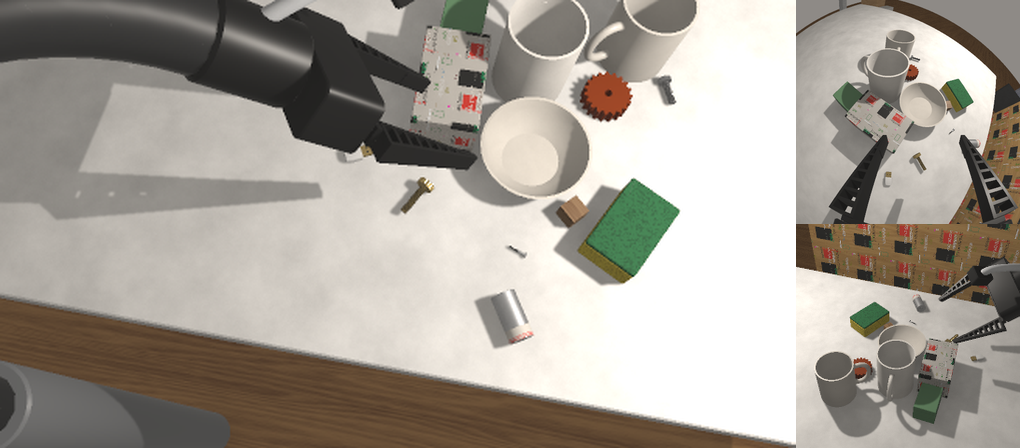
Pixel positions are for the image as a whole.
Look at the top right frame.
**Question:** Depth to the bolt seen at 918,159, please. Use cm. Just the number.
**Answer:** 23

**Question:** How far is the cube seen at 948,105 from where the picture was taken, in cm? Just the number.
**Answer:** 29

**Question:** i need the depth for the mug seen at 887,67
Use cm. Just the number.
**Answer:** 26

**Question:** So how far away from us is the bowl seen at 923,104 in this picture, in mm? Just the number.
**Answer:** 293

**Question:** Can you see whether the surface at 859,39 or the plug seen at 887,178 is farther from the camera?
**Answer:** surface at 859,39

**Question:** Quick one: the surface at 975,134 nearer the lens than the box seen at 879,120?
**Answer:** no

